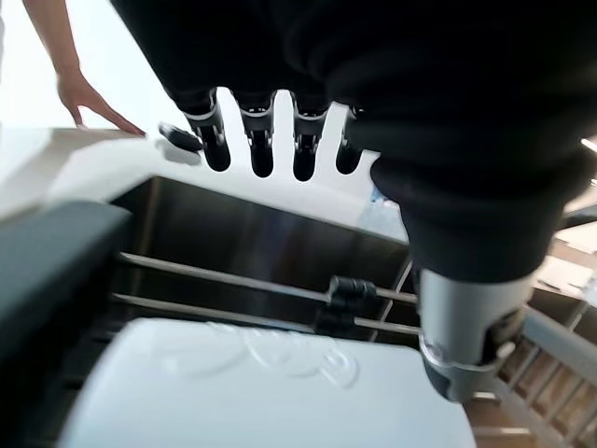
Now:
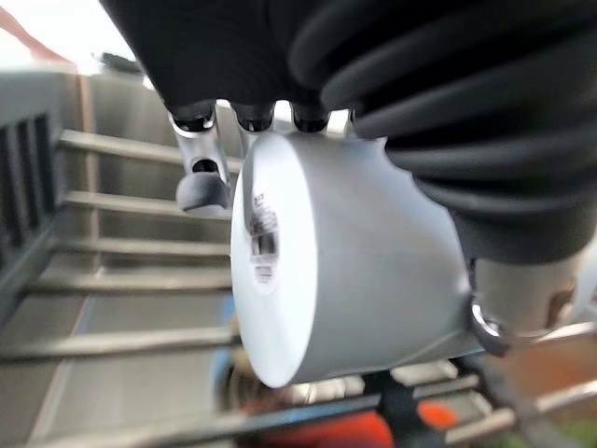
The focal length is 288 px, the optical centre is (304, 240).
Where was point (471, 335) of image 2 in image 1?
on the gripper
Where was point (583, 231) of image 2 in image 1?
on the gripper
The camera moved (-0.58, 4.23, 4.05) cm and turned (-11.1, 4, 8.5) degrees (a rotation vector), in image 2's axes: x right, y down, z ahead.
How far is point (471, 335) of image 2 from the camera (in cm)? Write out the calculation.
Match in image 1: it moves with the camera, so can't triangulate
Depth ≈ 9.8 cm
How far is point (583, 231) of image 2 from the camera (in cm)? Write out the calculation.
Match in image 1: it moves with the camera, so can't triangulate
Depth ≈ 6.1 cm
